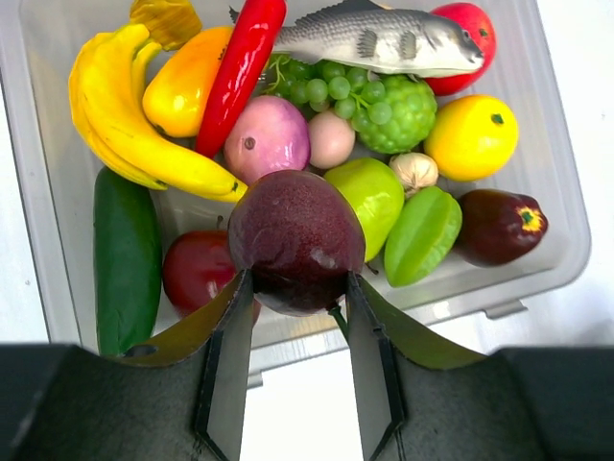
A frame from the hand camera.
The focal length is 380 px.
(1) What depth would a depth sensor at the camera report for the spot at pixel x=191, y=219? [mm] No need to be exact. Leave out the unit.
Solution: 335
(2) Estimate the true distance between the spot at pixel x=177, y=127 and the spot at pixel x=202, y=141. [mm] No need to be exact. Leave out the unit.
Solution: 23
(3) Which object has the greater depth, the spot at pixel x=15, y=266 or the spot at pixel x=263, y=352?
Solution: spot at pixel x=15, y=266
